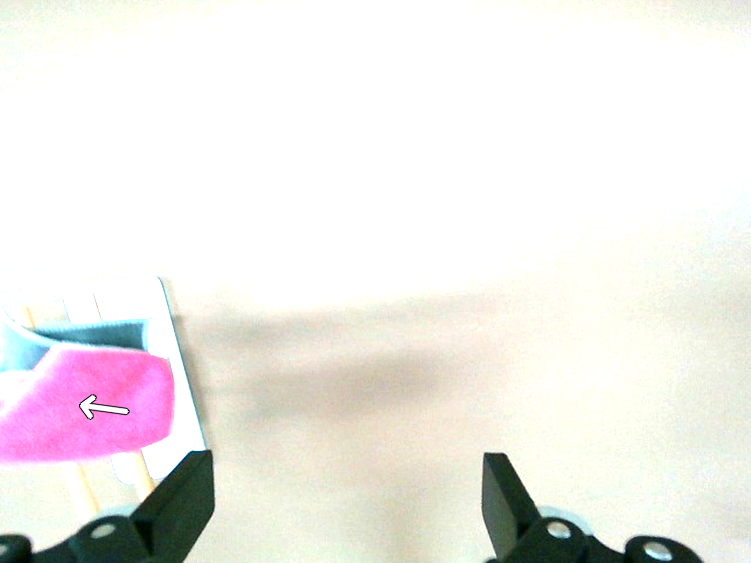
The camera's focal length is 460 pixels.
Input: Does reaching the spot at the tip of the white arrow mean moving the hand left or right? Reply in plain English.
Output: Easy: left.
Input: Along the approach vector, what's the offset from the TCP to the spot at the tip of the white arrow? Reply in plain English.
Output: 8.9 in in the pointing direction.
